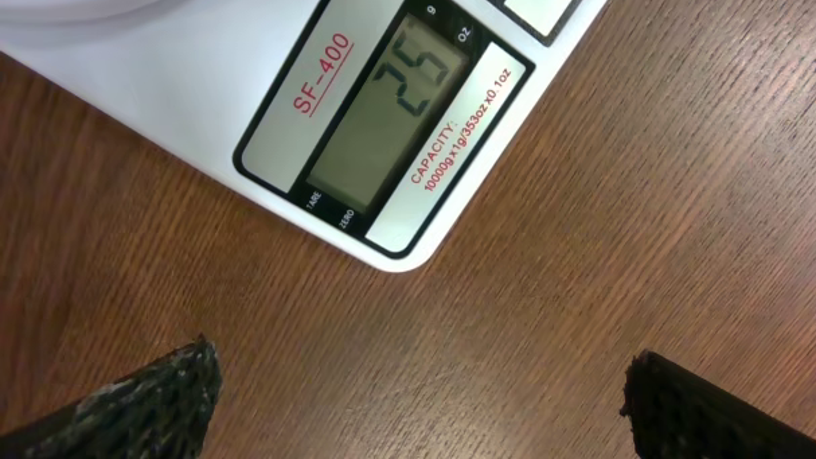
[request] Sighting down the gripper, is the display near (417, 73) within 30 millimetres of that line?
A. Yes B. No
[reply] B
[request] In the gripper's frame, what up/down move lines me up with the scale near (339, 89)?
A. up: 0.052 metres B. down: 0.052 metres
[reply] A
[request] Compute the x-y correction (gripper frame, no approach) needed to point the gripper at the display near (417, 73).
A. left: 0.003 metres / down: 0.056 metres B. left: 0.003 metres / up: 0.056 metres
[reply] B
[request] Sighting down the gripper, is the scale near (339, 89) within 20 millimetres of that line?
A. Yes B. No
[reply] B
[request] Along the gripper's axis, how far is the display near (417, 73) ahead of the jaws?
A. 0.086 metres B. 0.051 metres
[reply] B
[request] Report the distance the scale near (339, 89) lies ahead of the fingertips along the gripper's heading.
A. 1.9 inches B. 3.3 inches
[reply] A
